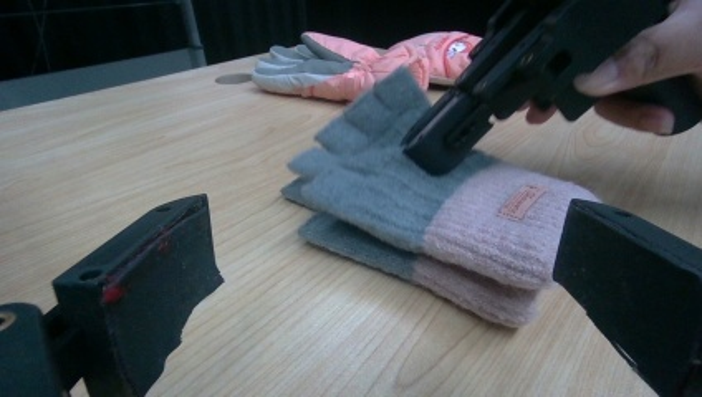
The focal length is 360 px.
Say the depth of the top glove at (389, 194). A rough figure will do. About 0.18 m
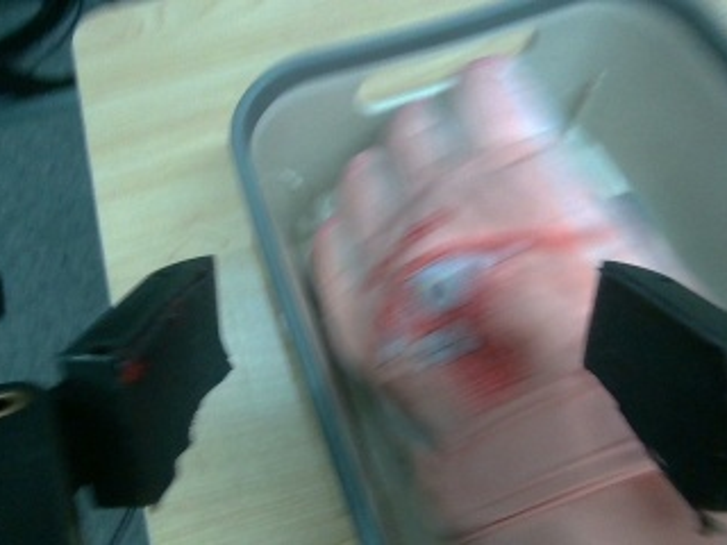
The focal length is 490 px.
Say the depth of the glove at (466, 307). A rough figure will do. About 0.15 m
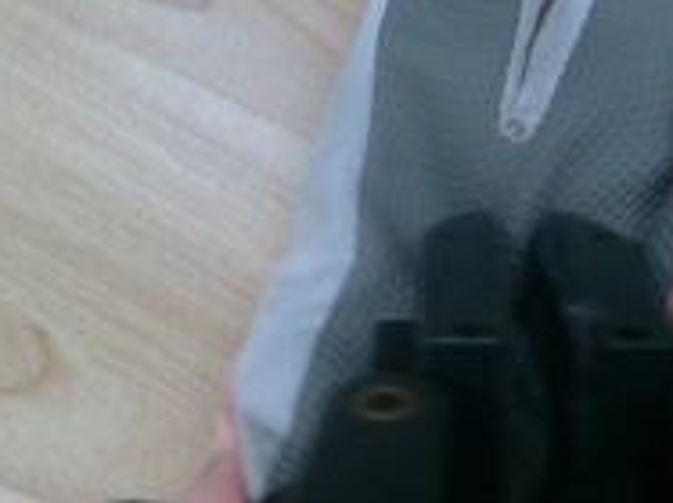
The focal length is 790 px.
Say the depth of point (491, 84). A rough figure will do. About 0.10 m
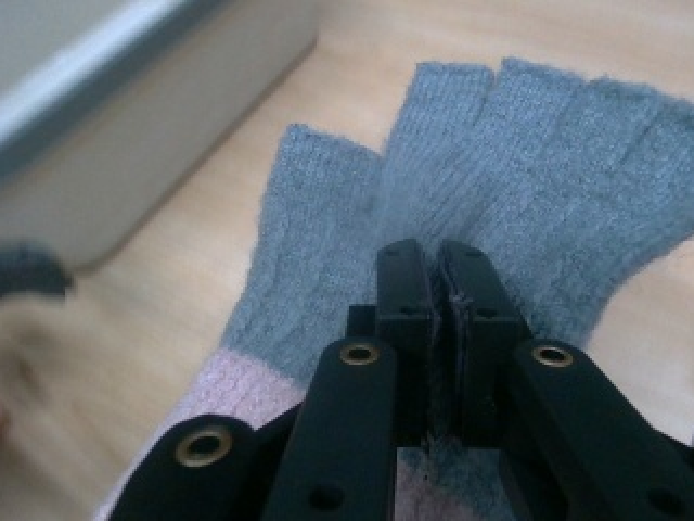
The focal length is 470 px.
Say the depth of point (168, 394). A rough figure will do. About 0.22 m
